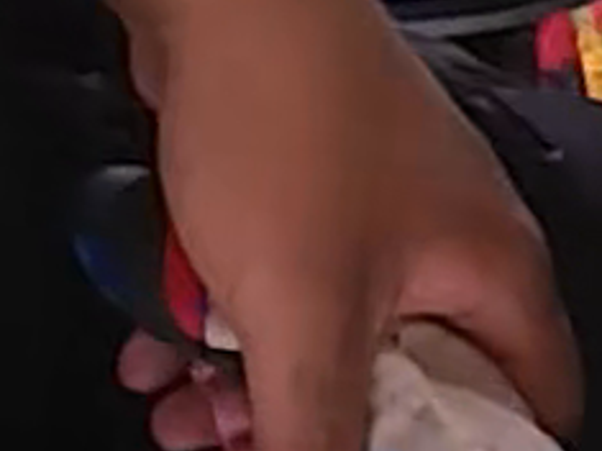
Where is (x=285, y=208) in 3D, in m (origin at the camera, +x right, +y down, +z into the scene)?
(-0.003, -0.003, 0.373)

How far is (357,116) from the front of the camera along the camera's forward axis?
14.89 inches

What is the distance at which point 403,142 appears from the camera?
0.379 metres

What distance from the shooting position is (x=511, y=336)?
40.1cm

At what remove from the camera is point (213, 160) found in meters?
0.374

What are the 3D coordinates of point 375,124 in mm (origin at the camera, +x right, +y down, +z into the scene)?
(15, -21, 379)

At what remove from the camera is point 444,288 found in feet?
1.274

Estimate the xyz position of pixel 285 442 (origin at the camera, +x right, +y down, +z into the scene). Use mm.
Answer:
(-3, 44, 374)

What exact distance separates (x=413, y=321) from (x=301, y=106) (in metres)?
0.053

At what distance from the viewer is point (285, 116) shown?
14.79 inches

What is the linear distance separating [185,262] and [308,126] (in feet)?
0.125

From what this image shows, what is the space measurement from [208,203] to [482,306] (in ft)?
0.212

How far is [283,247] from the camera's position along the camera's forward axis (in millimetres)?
372

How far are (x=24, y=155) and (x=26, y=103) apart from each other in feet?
0.047

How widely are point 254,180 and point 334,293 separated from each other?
2.8cm

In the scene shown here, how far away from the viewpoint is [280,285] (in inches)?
14.61

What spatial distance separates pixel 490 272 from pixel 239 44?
0.072 metres

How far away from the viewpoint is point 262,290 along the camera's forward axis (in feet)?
1.220
